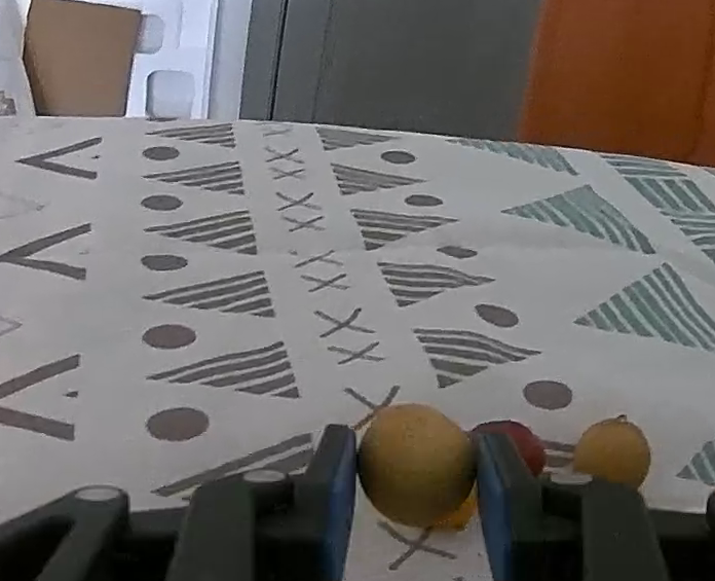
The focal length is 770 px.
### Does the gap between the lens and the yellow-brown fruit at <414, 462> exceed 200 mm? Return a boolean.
False

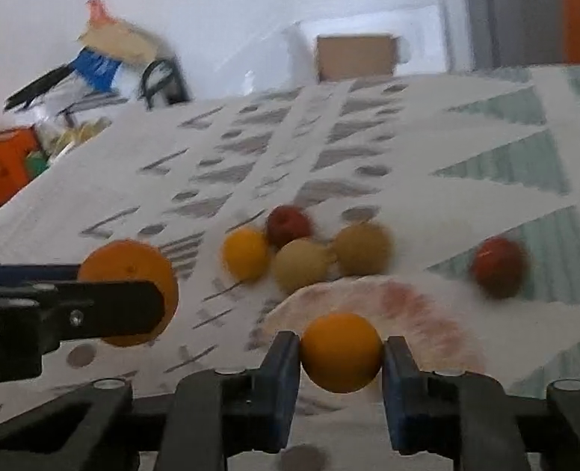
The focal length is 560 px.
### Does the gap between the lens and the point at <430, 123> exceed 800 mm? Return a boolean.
False

